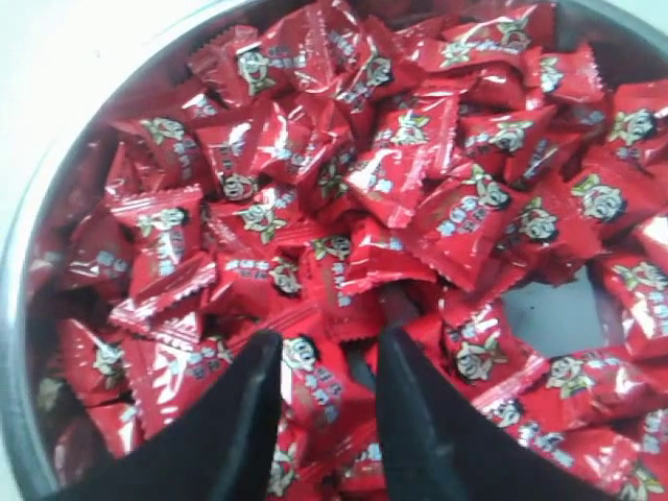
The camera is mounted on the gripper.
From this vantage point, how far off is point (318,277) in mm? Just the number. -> 166
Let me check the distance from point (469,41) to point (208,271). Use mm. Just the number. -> 127
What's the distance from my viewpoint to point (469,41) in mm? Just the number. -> 193
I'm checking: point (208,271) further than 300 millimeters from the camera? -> no
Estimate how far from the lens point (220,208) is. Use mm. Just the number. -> 185
